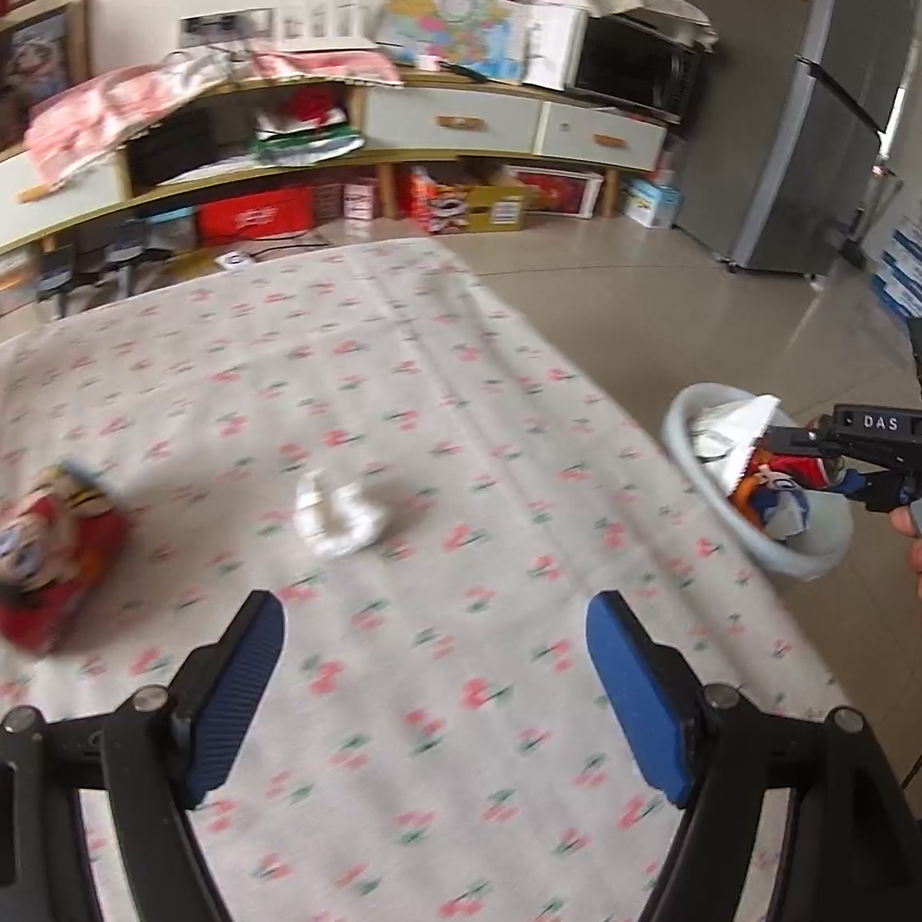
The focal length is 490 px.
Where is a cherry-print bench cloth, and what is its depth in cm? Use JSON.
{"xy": [375, 809], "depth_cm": 15.3}
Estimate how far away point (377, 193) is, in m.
1.11
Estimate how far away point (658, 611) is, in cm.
21.5
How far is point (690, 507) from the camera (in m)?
0.27
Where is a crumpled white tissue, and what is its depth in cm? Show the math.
Pixel: (339, 514)
Endpoints: (297, 482), (367, 546)
Span in the image = sqrt((367 - 297)**2 + (546 - 482)**2) = 95 px
True span ~ 4.4 cm
Depth = focal length * true span / span in the image = 490 * 4.4 / 95 = 22.7 cm
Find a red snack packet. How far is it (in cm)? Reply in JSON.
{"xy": [52, 562], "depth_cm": 15.6}
